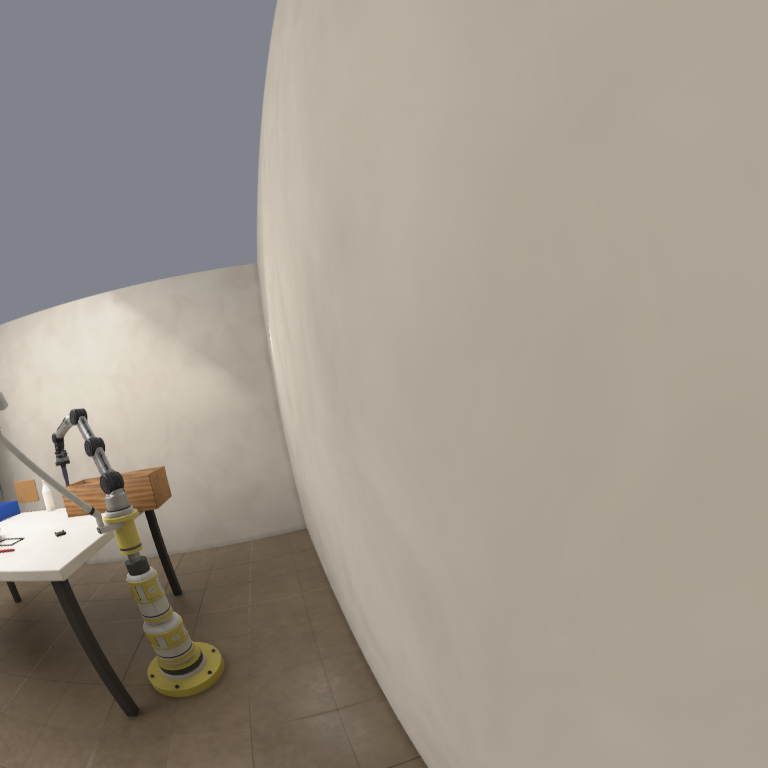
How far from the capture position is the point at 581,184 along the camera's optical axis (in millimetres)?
112

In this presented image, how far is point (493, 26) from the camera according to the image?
114mm

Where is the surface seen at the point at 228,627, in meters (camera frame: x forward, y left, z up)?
(1.593, 0.908, -1.421)

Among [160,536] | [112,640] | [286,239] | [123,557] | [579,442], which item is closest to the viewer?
[579,442]

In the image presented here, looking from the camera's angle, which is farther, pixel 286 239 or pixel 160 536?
pixel 160 536

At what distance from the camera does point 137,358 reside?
284.3cm

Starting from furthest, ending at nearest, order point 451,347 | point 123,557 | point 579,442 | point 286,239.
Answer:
point 123,557 → point 286,239 → point 451,347 → point 579,442

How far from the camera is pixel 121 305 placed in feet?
9.206

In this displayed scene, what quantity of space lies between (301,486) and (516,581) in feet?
7.649

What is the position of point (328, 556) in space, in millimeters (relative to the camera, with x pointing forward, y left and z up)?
(1588, 272, -846)

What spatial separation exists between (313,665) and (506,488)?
5.489ft

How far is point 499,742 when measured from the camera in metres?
0.234

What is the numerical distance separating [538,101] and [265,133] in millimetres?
1640

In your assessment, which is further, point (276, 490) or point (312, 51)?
point (276, 490)

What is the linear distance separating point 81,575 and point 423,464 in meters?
3.859

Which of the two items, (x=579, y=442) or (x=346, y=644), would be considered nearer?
(x=579, y=442)

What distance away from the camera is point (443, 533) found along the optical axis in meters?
0.300

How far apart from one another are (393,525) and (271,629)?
1756 mm

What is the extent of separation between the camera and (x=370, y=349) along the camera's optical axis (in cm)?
40.0

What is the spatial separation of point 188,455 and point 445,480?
3.322 m

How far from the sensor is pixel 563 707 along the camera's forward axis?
15.0 cm

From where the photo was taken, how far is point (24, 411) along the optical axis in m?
2.328

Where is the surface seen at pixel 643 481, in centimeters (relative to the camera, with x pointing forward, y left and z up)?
(11.1, -10.3, -3.9)
